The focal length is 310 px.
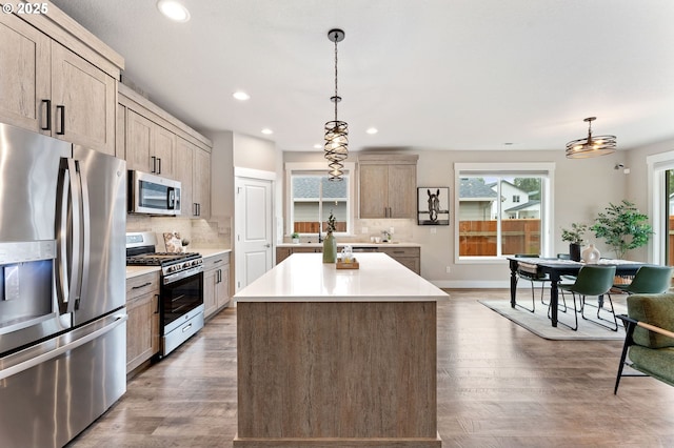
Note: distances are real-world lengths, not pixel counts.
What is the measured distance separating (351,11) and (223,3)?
799 millimetres

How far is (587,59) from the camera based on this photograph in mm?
2613

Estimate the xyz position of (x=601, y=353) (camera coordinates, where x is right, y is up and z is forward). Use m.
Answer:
(2.57, -1.26, 3.04)

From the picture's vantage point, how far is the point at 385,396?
5.73ft

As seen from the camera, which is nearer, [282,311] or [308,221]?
[282,311]

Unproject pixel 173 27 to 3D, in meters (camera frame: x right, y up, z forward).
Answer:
(-1.15, 1.38, 2.20)

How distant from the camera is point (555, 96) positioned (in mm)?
3391

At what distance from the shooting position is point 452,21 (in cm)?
211

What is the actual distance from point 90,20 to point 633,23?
3686 mm

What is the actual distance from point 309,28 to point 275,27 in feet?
0.77

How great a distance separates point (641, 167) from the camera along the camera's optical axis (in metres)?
5.63

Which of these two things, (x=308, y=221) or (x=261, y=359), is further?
(x=308, y=221)

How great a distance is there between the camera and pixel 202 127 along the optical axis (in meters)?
4.52

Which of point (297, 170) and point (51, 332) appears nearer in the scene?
point (51, 332)

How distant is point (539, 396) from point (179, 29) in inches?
146

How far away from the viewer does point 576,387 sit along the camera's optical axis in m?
2.41

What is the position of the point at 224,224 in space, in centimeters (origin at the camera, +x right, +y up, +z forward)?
(-167, -1, 467)

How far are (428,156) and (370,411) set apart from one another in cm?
512

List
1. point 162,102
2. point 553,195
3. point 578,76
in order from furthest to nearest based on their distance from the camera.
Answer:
point 553,195
point 162,102
point 578,76

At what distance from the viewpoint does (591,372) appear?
2.66 m

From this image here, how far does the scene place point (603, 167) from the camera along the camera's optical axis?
19.5 feet

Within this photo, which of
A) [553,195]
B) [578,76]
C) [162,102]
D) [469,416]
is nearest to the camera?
[469,416]

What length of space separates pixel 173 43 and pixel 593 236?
7277 millimetres
